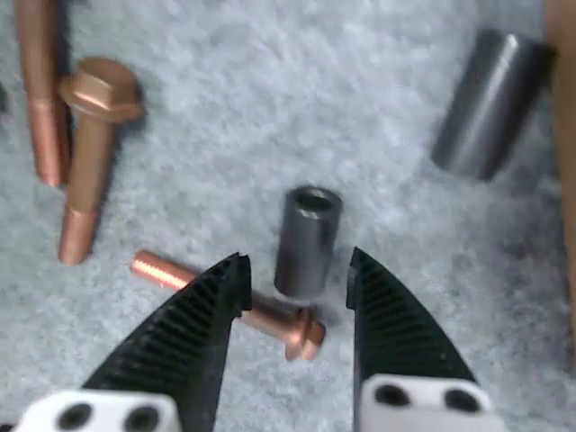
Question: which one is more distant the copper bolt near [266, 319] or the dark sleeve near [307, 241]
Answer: copper bolt

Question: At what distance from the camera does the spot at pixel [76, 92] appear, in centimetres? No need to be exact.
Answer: 11

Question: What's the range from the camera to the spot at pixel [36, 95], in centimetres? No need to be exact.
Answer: 11

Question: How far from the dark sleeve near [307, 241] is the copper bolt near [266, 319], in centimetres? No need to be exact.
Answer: 4

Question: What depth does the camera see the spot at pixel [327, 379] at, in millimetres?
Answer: 178

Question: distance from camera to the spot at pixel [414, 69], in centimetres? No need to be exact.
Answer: 11

